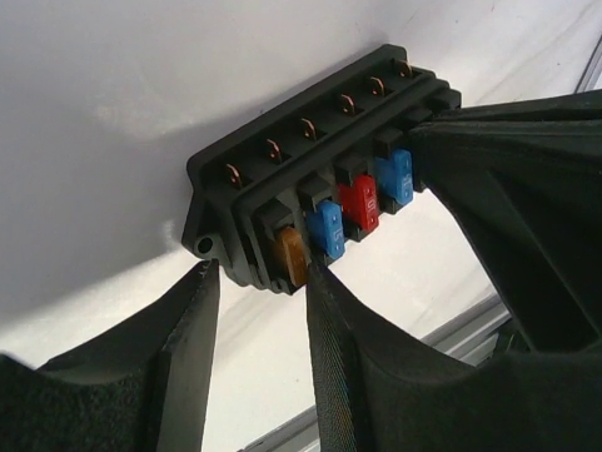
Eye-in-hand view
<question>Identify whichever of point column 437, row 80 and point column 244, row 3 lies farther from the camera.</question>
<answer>Point column 437, row 80.</answer>
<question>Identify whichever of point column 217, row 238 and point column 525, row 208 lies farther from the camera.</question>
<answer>Point column 217, row 238.</answer>
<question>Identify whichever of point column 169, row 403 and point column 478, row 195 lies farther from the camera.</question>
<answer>Point column 478, row 195.</answer>
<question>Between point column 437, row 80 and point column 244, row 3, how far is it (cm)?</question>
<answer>7.4 cm.</answer>
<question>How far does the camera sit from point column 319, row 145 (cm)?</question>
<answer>15.3 cm.</answer>
